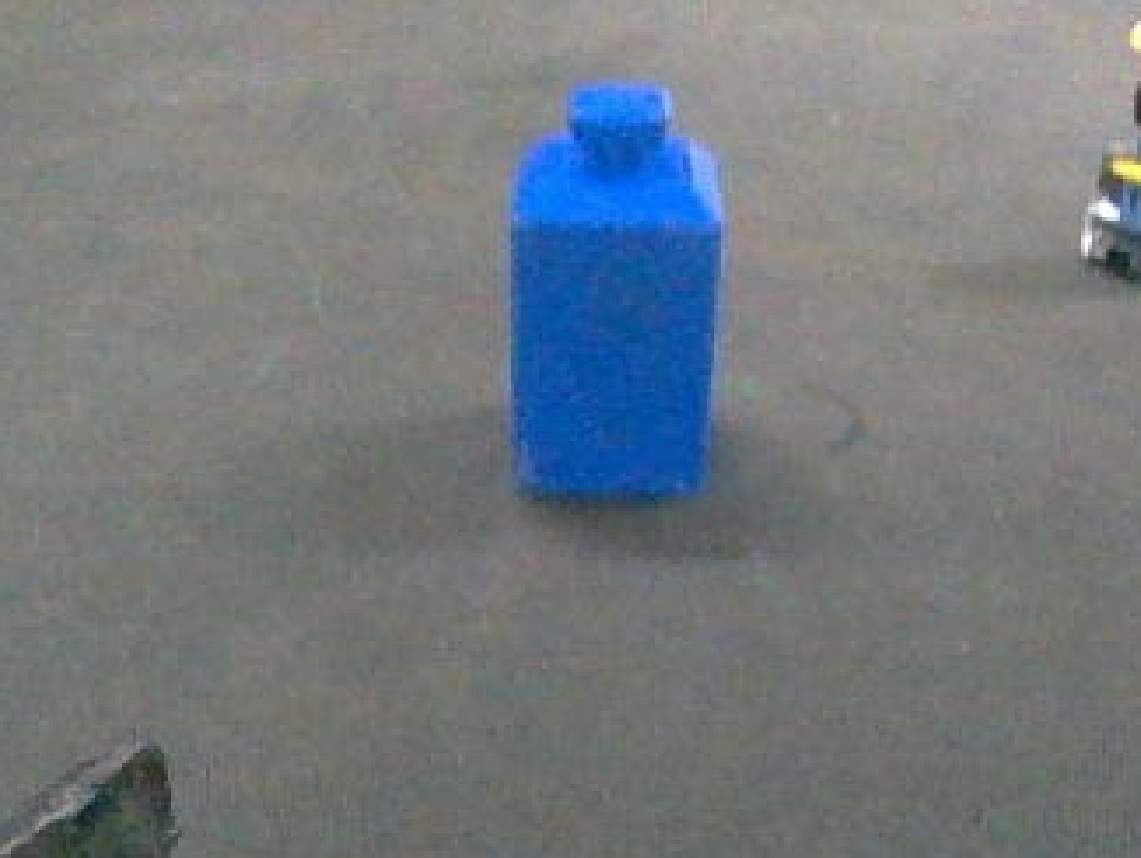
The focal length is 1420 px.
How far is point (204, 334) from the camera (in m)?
0.417
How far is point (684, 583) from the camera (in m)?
0.316
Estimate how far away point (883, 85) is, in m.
0.684
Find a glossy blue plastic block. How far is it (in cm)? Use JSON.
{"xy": [617, 208], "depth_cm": 31.1}
